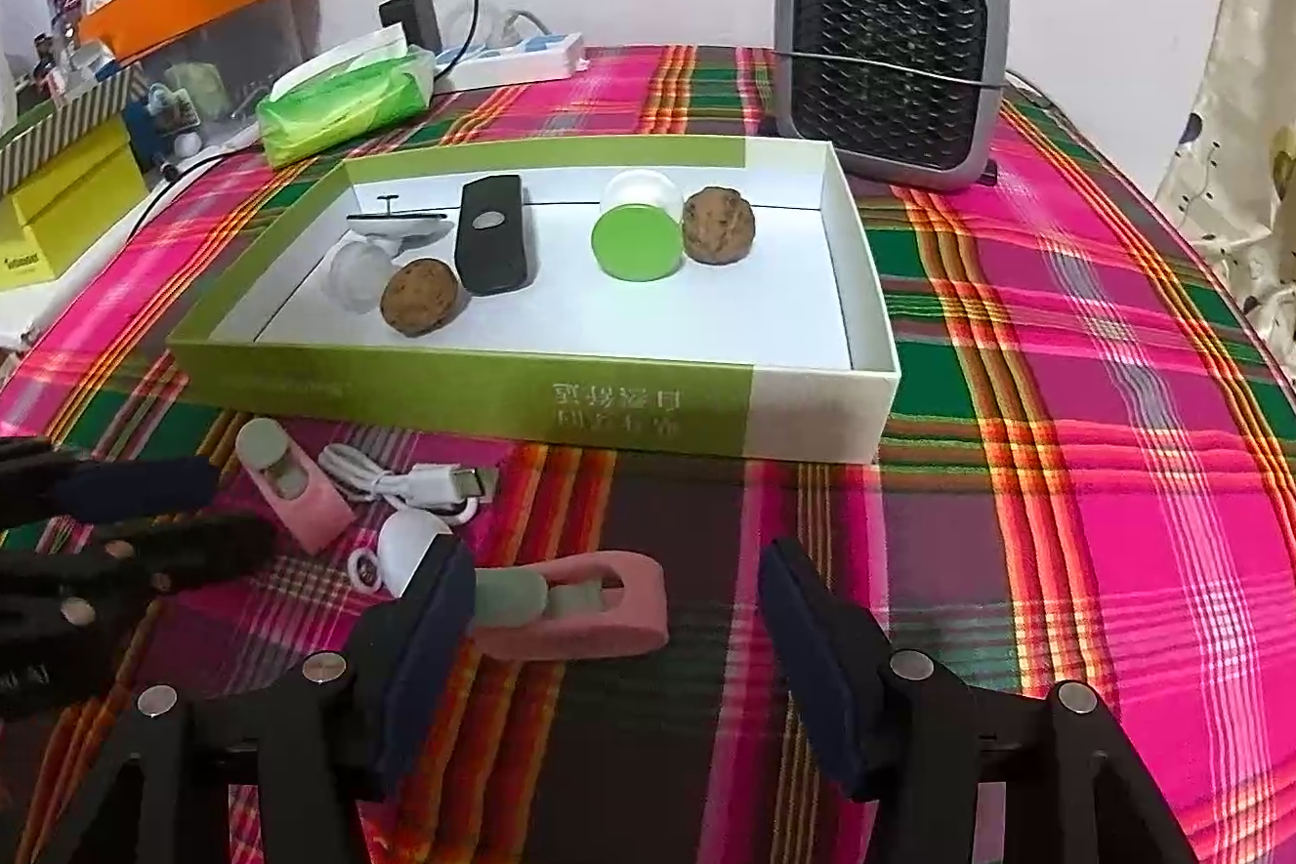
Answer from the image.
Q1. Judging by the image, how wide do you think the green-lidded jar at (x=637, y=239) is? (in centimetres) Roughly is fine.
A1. 3

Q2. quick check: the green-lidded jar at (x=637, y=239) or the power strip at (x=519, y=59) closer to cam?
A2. green-lidded jar

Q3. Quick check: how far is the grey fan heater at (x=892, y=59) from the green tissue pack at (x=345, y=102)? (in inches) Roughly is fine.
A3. 14

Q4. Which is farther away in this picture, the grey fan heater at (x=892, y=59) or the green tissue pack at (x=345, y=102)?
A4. green tissue pack

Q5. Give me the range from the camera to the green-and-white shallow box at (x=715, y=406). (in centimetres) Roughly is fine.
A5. 15

